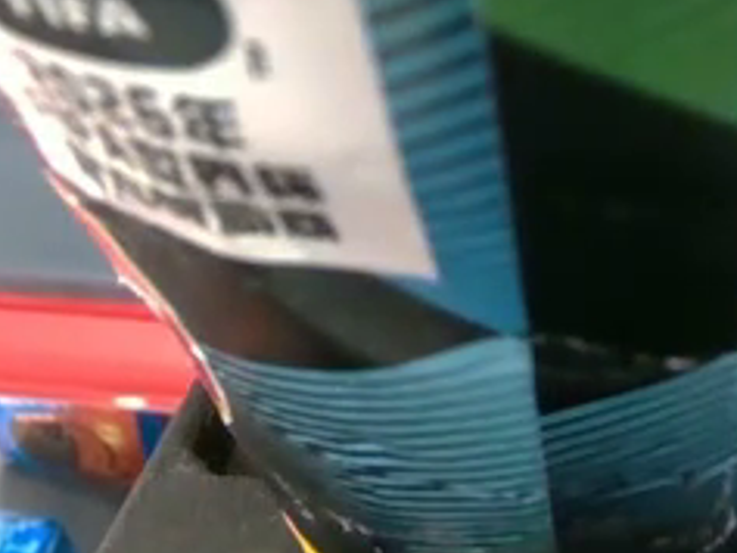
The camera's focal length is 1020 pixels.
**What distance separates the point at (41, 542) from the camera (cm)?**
Roughly 66.9 cm.

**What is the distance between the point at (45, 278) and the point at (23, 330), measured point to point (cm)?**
Straight line: 2.1 cm.

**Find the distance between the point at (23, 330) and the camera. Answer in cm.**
It's 38.4 cm away.

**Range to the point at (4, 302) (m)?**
I'd say 0.381 m.

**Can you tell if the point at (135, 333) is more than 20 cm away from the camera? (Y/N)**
Y

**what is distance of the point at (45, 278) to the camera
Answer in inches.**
About 15.0 in from the camera.

